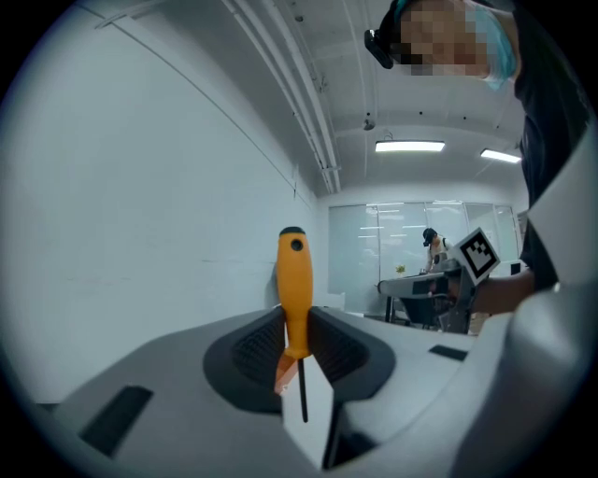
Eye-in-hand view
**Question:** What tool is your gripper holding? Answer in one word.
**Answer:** Screwdriver

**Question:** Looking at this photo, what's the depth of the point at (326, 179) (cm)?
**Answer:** 271

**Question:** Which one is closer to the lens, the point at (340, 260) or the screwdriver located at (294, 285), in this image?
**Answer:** screwdriver located at (294, 285)

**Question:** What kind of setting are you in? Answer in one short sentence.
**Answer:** I'm in an indoor room with white walls and glass panels at the back.

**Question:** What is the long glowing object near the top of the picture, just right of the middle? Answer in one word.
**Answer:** Light

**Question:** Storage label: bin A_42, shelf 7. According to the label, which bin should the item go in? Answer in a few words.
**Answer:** Bin A_42

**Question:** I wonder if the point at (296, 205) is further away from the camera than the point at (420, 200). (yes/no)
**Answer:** No.

